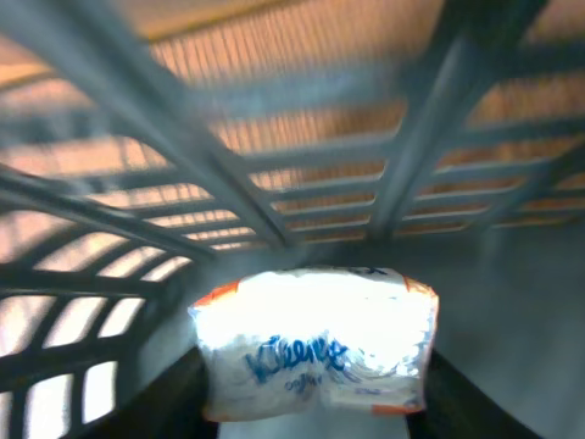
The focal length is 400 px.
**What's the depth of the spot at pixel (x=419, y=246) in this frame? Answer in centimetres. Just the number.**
16.1

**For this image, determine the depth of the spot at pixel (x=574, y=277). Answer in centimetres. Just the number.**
15.3

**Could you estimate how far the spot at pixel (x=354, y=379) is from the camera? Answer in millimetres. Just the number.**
75

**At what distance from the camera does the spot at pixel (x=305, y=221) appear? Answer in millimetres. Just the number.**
122

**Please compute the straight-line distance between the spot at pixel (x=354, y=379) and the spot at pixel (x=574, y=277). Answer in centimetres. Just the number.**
12.9

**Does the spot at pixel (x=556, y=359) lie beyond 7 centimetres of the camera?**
Yes

